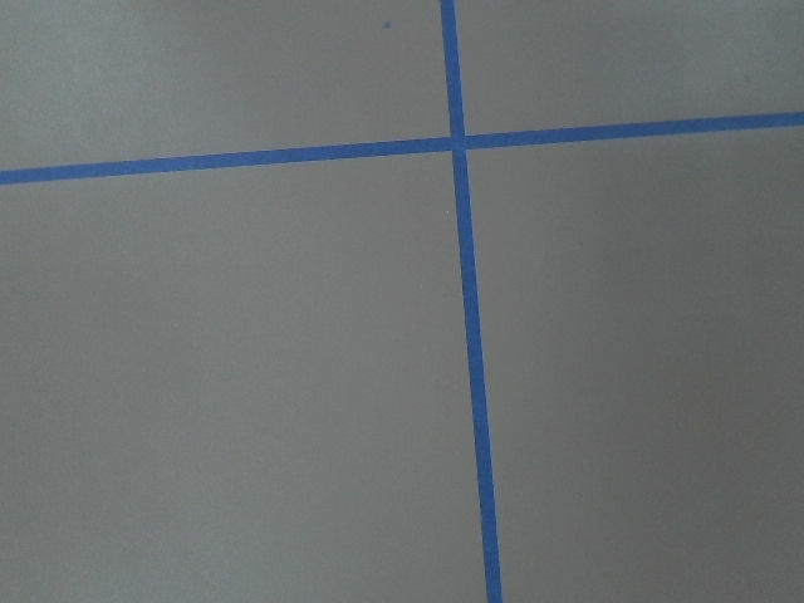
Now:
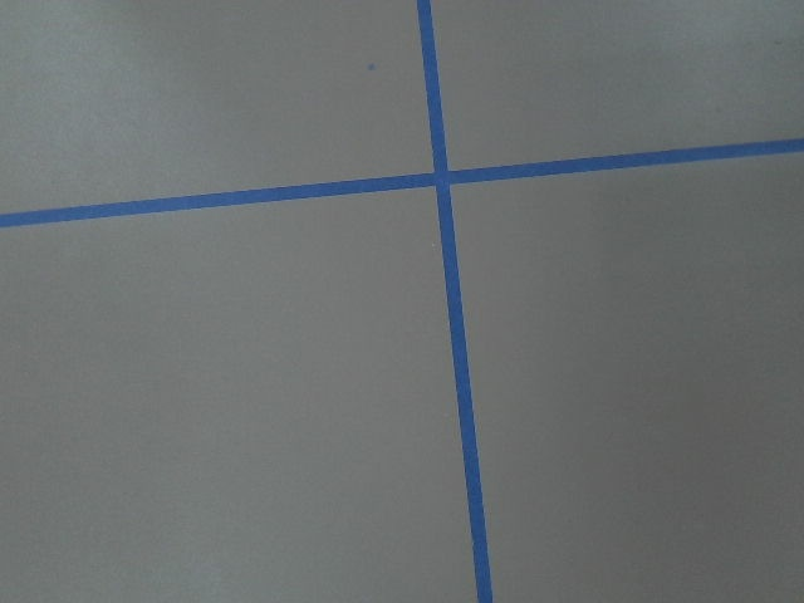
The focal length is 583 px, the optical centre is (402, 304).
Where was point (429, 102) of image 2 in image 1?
[446, 63]
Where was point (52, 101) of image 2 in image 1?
[54, 54]
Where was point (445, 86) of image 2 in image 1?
[463, 46]
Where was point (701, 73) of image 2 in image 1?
[730, 39]
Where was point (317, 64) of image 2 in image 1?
[330, 21]
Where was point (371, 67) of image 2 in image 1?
[387, 25]
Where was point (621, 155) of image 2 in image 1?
[644, 123]
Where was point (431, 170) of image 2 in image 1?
[447, 134]
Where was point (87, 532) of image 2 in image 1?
[88, 498]
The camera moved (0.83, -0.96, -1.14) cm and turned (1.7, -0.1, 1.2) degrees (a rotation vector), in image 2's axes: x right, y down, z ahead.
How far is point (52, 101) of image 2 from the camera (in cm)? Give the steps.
In image 1: (54, 54)
Lens distortion: small
With the camera's turn undone = (54, 54) rotated by (-1.7, 0.1, -1.2) degrees = (55, 82)
Disparity in y = 82 - 101 = -19 px
Pixels from centre = 82 - 304 = -222 px
Depth = (focal length × move down - pixels from centre × move ahead) / disparity = (583 × (-0.96) - (-222) × (-1.14)) / (-19) = (-559.68 - 253.08) / (-19) = -812.76 / (-19) = 42.8 cm
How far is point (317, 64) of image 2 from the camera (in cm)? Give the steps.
In image 1: (330, 21)
Lens distortion: small
With the camera's turn undone = (330, 21) rotated by (-1.7, 0.1, -1.2) degrees = (326, 44)
Disparity in y = 44 - 64 = -20 px
Pixels from centre = 44 - 304 = -260 px
Depth = (focal length × move down - pixels from centre × move ahead) / disparity = (583 × (-0.96) - (-260) × (-1.14)) / (-20) = (-559.68 - 296.4) / (-20) = -856.08 / (-20) = 42.8 cm
